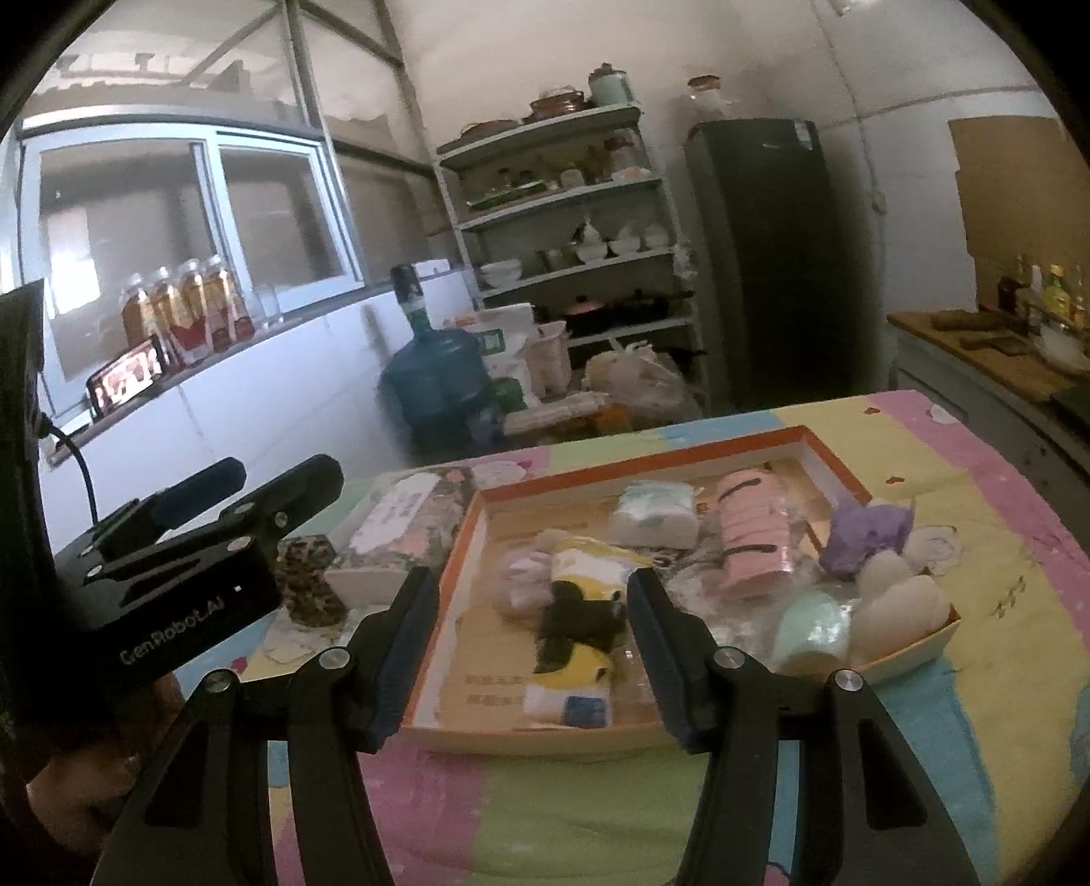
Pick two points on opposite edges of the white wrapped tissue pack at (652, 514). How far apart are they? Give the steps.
Physical size ≈ 5.2 cm
Opposite edges: (613, 513), (698, 517)
Size in the image = √((698 - 613)² + (517 - 513)²) = 85 px
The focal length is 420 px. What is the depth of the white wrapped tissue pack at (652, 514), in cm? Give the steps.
Depth = focal length · physical size / size in the image = 420 · 5.2 / 85 = 25.7 cm
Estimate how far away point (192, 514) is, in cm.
15.2
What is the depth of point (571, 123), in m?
1.455
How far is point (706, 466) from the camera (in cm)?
33.3
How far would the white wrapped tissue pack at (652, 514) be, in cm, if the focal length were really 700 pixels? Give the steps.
Depth = focal length · physical size / size in the image = 700 · 5.2 / 85 = 42.8 cm
